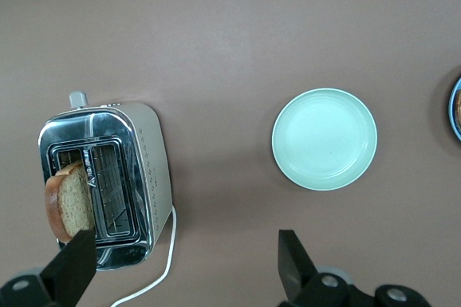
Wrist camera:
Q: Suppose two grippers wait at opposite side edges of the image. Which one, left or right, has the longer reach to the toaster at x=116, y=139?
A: Right.
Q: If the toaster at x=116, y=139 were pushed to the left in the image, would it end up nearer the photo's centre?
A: No.
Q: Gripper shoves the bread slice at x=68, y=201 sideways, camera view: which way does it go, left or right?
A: Left.
